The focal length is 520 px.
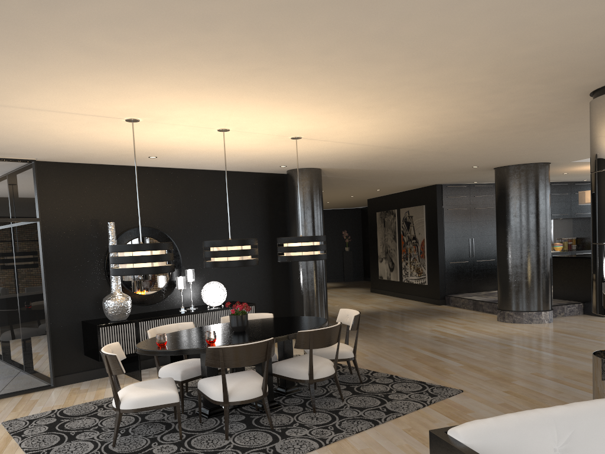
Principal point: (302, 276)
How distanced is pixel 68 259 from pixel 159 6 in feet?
15.5

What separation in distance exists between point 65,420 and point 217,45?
12.7 ft

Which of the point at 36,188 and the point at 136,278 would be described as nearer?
the point at 36,188

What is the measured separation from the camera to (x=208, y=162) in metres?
6.96

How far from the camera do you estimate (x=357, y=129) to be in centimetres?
535

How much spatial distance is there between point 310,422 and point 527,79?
328 cm

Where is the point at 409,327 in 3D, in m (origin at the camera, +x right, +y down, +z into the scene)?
(1.89, 0.90, 9.22)

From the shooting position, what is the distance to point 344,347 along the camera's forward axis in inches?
228

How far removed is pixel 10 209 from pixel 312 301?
4.26m

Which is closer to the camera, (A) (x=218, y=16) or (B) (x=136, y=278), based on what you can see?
(A) (x=218, y=16)

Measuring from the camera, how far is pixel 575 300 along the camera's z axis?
9851 millimetres

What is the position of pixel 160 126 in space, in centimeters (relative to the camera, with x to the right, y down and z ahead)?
(-129, -137, 475)

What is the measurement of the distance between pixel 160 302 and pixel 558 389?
16.4 feet

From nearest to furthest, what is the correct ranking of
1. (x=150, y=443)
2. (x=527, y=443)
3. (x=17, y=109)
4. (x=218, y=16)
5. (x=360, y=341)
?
1. (x=527, y=443)
2. (x=218, y=16)
3. (x=17, y=109)
4. (x=150, y=443)
5. (x=360, y=341)

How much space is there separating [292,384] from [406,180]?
6215mm

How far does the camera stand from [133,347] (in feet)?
20.9

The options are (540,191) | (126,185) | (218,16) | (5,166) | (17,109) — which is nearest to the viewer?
(218,16)

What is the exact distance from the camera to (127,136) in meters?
5.10

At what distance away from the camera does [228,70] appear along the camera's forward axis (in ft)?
10.9

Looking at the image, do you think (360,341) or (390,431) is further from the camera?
(360,341)

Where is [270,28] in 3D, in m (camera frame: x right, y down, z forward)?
(-0.16, -1.28, 2.70)

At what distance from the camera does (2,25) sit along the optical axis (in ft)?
8.22

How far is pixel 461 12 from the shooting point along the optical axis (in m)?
2.62
